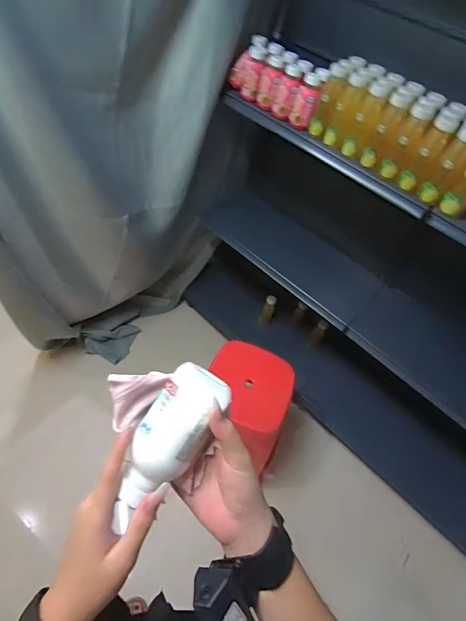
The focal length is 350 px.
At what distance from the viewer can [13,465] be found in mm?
1287

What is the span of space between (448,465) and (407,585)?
48.4 cm

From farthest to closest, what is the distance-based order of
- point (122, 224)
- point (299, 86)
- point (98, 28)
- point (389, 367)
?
point (389, 367) > point (122, 224) > point (299, 86) > point (98, 28)

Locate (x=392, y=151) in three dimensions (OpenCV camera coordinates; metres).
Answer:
(0.376, -0.373, 0.790)

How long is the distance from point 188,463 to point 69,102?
0.84m

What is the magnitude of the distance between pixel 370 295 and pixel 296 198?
0.48 metres

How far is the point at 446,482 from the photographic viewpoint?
55.53 inches

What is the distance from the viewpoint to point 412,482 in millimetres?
1468

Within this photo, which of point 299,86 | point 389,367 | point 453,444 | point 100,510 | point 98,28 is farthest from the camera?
point 453,444

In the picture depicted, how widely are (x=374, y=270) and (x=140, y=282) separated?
0.93 metres

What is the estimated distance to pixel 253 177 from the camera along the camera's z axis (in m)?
1.43

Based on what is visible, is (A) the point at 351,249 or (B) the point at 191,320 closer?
(A) the point at 351,249

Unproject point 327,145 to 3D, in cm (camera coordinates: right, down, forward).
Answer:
(24.9, -43.7, 88.9)

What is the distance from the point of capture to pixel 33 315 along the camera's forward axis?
1.24 meters

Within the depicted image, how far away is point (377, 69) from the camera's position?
832 mm

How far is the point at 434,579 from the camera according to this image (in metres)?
1.36

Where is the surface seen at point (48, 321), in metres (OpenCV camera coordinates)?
(-0.683, 0.039, 1.305)

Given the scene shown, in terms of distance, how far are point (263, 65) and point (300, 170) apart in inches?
18.98

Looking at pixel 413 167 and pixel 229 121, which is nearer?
pixel 413 167

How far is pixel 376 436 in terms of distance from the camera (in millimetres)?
1529

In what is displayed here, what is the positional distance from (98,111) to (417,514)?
5.933 feet

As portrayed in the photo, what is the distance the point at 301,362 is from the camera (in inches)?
63.38

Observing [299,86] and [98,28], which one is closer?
[98,28]
